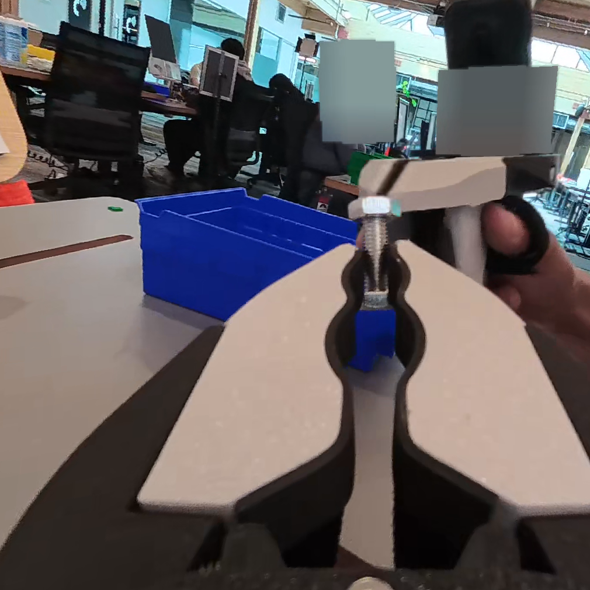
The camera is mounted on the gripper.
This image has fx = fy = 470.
[request] I want to know how far the nut at pixel [375, 207] is from the camera. In cm, please. Roughly is fine.
[reply] 13
[request] Is the bolt at pixel [376, 256] more distant from the camera than 7 cm?
[reply] Yes
[request] I'm trying to tell which is farther from the camera, the spot at [259, 89] or the spot at [264, 226].
[reply] spot at [259, 89]
[request] How far away from the viewer does the blue bin at pixel [235, 250] sit? In cm, please. Roughly is fine.
[reply] 47
[request] I want to know how far the spot at [86, 460] is from the camera. In cm, please. Roughly is fine.
[reply] 8
[request] Measure the bolt at pixel [376, 256] to the spot at [264, 226], straight line. In cm, please. Roughly is fine.
[reply] 56
[request] Which is more close to camera, the spot at [63, 455] or the spot at [183, 129]?
[reply] spot at [63, 455]
[request] Depth estimate for the spot at [61, 127], please. In cm, please. Roughly is fine.
[reply] 276
